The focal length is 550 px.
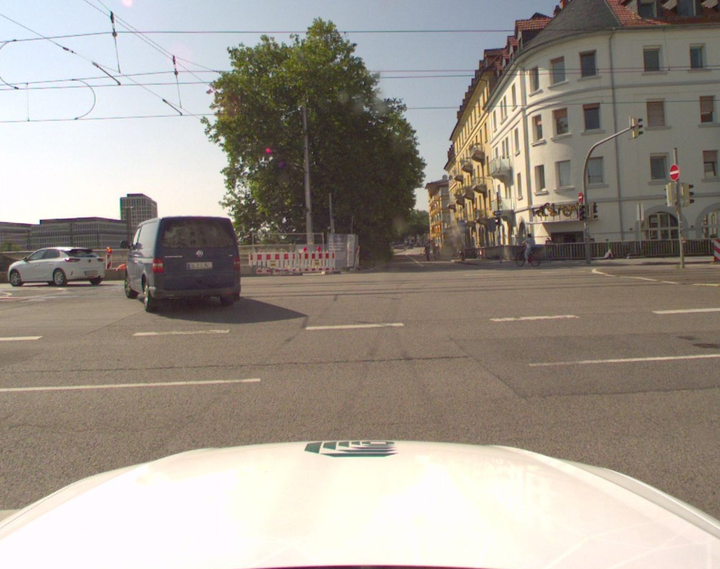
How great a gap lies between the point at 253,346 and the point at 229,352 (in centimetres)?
42

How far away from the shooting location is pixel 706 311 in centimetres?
963

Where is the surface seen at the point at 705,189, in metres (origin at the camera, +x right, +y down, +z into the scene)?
(21.50, -5.96, 34.69)

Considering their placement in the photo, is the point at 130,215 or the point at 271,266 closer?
the point at 271,266

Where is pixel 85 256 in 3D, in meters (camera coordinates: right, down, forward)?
(-9.92, -1.02, 19.39)

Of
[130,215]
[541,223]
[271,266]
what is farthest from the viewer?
[130,215]

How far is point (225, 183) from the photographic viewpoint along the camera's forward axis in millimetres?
39727

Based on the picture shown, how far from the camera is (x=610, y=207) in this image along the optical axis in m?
34.9

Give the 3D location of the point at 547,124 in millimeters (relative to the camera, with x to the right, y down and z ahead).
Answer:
(12496, -10683, 36473)

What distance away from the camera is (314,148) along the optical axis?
35.4m

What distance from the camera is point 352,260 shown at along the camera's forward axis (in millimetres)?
29426

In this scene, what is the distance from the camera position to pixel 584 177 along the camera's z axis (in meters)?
35.1

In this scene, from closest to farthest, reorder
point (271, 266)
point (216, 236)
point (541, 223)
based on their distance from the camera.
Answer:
point (216, 236) < point (271, 266) < point (541, 223)

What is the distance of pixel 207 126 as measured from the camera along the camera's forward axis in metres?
34.1

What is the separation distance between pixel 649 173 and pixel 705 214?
171 inches

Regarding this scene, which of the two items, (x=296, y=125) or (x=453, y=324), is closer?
(x=453, y=324)

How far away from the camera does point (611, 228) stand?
35013 millimetres

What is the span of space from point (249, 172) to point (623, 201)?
83.8 ft

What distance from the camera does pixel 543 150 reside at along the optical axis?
37.1 meters

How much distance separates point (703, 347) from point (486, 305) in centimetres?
422

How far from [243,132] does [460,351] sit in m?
32.1

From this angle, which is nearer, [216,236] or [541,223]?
[216,236]

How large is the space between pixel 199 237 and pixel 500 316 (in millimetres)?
5828
